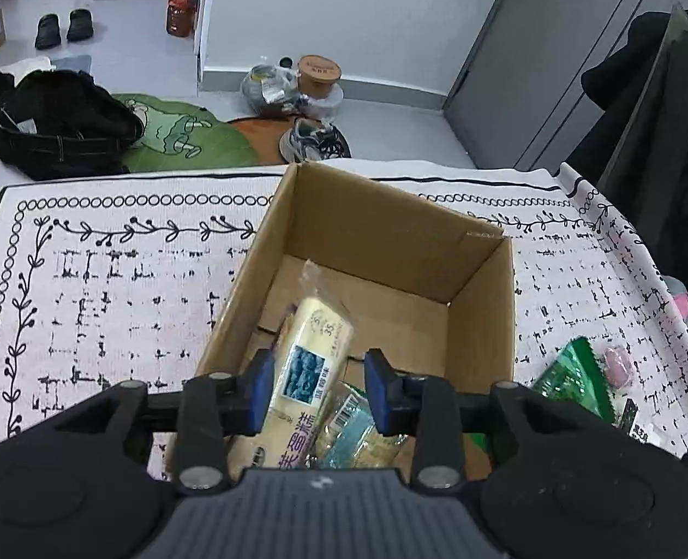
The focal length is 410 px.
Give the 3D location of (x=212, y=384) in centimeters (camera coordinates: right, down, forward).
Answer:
(-3.2, 2.6, 9.3)

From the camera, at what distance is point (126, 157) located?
90.4cm

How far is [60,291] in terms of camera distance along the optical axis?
0.25 metres

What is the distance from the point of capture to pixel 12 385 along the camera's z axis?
0.663ft

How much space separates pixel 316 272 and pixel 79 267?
18.7cm

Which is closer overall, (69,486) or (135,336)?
(69,486)

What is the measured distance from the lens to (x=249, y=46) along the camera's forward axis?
1096mm

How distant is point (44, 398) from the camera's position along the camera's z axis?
0.21 m

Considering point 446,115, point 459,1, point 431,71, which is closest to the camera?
point 459,1

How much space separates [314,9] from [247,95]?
13.69 inches

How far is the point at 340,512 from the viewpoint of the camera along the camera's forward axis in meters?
0.05

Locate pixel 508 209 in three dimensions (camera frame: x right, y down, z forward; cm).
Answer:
(18.7, -7.7, 43.0)

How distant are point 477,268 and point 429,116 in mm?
1310

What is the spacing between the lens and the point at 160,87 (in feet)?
3.63

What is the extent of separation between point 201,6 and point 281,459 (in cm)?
133.0

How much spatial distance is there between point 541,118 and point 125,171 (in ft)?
3.82

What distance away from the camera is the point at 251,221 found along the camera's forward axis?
13.23 inches

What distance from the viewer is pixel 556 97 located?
98.1 centimetres

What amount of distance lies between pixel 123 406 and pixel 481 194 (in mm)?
424

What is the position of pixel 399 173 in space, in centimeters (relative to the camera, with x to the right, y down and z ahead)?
(6.0, -11.2, 42.0)

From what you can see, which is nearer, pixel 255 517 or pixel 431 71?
pixel 255 517

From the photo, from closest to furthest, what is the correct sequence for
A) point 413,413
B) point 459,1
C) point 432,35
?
point 413,413
point 459,1
point 432,35

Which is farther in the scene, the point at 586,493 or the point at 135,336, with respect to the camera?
the point at 135,336
